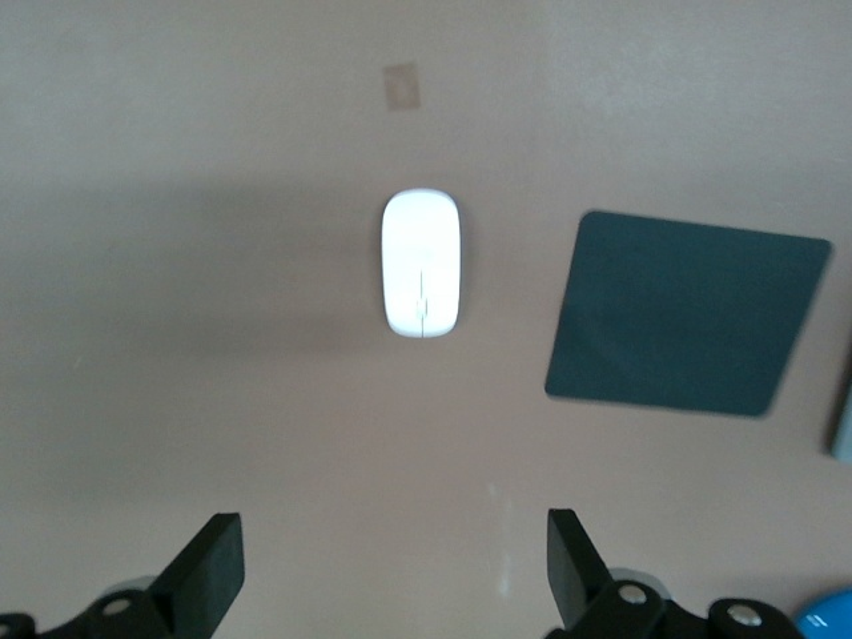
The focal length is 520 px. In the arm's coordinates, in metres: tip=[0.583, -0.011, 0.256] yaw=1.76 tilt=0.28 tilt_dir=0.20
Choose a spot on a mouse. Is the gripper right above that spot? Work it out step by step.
Mouse: at (422, 261)
Spot straight below the gripper: (414, 288)
Error right in the picture: about 0.006 m
Error up in the picture: about 0.021 m
Picture right, in the arm's axes = (cos(yaw), sin(yaw)) = (cos(1.76), sin(1.76)) = (-0.188, 0.982)
Picture up, in the arm's axes = (-sin(yaw), cos(yaw)) = (-0.982, -0.188)
Move = error right * picture right + error up * picture up = 0.006 * (-0.188, 0.982) + 0.021 * (-0.982, -0.188) = (-0.022, 0.002) m
Goal = tip + move = (0.583, -0.011) + (-0.022, 0.002) = (0.561, -0.009) m
Distance to move = sqrt((-0.022)^2 + 0.002^2) = 0.022 m
Lined up (within 0.02 m)? 0.022 >= 0.02, so no
